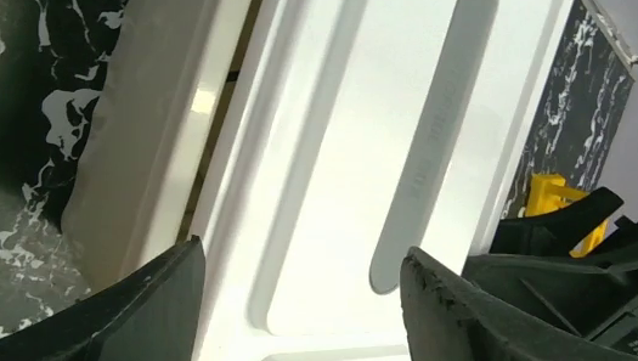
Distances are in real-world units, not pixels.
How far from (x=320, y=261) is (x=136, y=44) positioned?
0.487ft

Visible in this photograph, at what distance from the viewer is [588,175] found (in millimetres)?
853

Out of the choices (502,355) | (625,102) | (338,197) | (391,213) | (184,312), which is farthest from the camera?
(625,102)

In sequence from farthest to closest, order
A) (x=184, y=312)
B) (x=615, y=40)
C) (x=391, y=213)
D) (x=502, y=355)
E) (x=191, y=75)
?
(x=615, y=40) > (x=391, y=213) > (x=191, y=75) > (x=184, y=312) > (x=502, y=355)

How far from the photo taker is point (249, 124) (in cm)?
18.6

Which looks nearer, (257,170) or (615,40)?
(257,170)

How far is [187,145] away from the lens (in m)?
0.174

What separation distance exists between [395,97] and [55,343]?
0.187 meters

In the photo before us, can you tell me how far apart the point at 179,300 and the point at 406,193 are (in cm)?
15.7

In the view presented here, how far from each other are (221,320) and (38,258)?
6.34 inches

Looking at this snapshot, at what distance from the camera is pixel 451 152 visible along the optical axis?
0.278 metres

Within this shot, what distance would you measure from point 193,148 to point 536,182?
2.078ft

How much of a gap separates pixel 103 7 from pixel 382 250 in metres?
0.202

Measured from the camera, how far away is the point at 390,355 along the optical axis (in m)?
0.279

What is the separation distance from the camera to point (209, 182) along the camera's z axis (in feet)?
0.594

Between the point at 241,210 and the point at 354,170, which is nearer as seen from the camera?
the point at 241,210

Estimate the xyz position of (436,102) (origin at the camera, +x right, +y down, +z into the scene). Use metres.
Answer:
(0.057, -0.038, 0.257)

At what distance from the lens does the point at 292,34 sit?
7.41 inches

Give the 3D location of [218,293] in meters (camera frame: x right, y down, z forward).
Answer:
(-0.037, 0.042, 0.193)

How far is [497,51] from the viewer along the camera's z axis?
287mm

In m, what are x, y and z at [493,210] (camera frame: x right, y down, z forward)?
(0.107, 0.019, 0.324)

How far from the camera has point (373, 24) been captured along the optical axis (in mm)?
215

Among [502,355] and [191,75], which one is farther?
[191,75]
